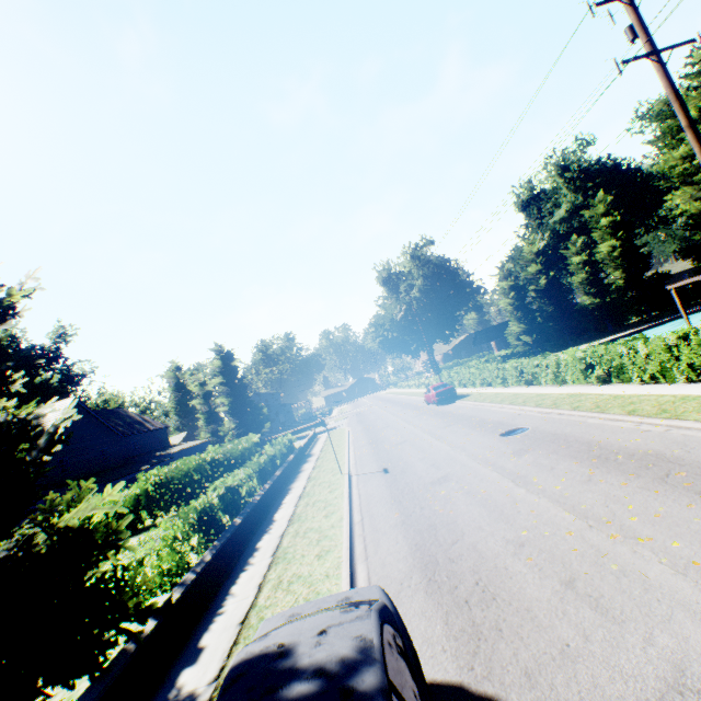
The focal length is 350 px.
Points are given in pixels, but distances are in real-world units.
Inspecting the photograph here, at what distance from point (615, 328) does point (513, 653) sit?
51.7 m

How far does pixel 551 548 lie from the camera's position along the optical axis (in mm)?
5836

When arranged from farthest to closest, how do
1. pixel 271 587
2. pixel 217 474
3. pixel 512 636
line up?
pixel 217 474 → pixel 271 587 → pixel 512 636

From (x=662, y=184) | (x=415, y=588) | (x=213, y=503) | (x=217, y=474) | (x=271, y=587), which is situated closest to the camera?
(x=415, y=588)

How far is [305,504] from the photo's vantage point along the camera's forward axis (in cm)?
1308

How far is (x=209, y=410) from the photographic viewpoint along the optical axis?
64.5 meters

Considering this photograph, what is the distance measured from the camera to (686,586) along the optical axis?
425 centimetres

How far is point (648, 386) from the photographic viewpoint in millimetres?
13008

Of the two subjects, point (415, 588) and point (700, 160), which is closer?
point (415, 588)

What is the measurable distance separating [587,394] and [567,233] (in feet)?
153

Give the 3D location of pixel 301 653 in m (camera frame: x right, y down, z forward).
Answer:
(-0.40, 2.48, 2.88)

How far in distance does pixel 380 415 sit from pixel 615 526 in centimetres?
3084

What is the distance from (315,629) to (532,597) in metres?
3.50

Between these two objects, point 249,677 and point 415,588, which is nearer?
point 249,677

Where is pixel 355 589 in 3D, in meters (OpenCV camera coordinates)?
(0.06, 3.04, 4.45)

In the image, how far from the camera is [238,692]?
2.67 metres

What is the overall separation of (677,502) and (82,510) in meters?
10.3

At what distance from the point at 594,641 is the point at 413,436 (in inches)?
611

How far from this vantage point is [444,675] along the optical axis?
13.8 ft

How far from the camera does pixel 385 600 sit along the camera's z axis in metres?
4.07

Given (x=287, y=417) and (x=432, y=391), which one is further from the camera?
(x=287, y=417)

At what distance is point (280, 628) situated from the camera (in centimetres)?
340

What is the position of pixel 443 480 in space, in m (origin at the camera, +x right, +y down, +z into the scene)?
(2.87, 4.02, 10.85)
